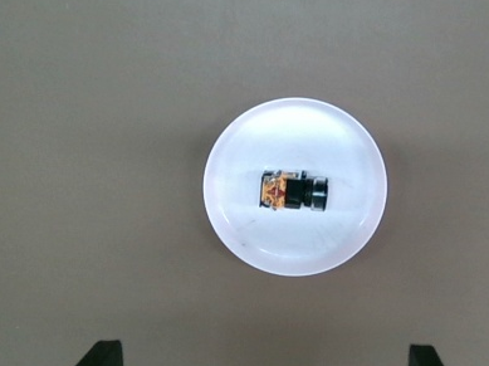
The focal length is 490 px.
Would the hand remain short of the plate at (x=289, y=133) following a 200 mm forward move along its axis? Yep.
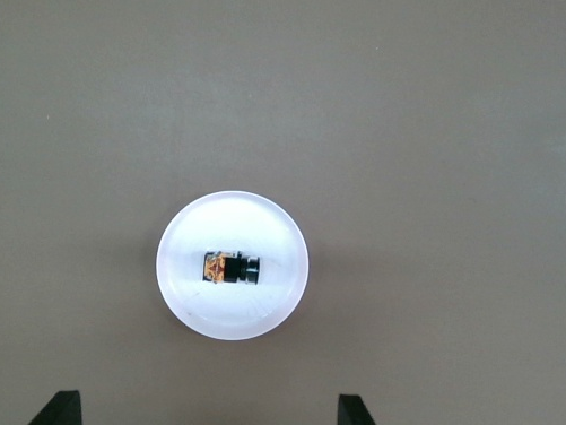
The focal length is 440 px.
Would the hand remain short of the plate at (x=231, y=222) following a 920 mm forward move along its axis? Nope.
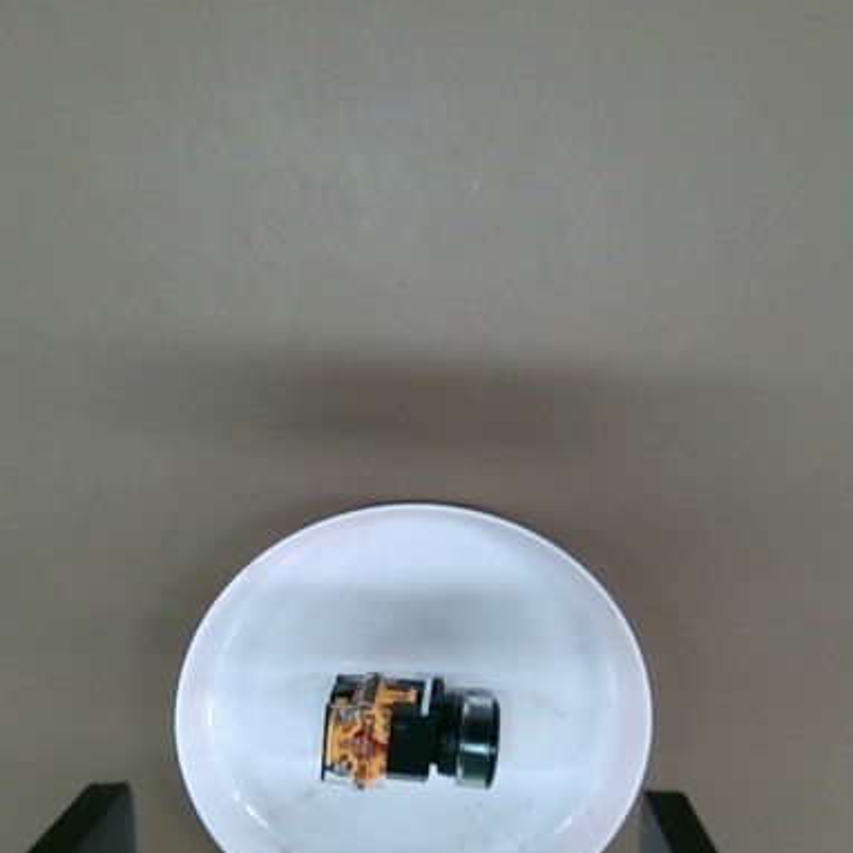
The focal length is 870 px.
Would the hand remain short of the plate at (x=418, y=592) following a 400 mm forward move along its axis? Nope.
